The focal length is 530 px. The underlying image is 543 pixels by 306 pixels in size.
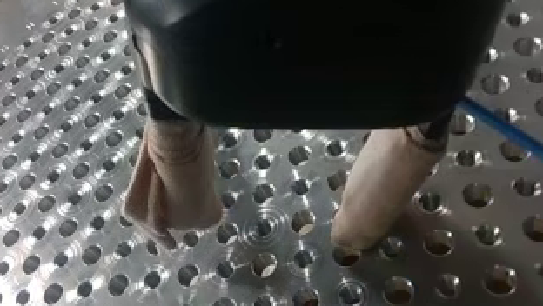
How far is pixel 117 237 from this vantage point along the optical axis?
204mm

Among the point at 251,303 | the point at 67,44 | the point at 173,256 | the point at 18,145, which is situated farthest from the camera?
the point at 67,44

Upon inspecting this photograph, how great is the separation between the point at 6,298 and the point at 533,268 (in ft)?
0.619

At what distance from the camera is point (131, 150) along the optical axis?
0.752 feet

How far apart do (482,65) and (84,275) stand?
16.7 cm

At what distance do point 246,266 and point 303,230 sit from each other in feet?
0.077

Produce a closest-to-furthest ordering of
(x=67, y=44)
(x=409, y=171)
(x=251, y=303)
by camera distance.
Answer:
(x=409, y=171)
(x=251, y=303)
(x=67, y=44)

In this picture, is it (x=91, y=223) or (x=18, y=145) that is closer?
(x=91, y=223)

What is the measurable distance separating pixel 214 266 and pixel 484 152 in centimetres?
9.8

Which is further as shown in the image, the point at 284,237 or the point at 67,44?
the point at 67,44

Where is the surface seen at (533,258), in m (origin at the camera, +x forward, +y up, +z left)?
(0.152, -0.030, -0.074)

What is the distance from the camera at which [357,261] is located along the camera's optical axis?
0.547 feet

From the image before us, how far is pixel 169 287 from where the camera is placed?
0.605 feet

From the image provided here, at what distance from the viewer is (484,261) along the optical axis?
15.5cm

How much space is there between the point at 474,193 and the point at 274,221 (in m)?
0.066

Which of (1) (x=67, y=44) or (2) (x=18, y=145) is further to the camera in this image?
(1) (x=67, y=44)

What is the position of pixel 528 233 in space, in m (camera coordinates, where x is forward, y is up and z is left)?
(0.157, -0.024, -0.075)

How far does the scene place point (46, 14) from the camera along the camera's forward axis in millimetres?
313

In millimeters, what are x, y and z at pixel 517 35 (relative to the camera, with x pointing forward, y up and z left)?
(197, 42, -89)

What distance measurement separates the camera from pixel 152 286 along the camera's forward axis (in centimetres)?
18.7

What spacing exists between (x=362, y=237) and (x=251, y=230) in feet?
0.144

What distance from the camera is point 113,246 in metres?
0.203

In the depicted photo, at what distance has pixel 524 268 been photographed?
151 millimetres
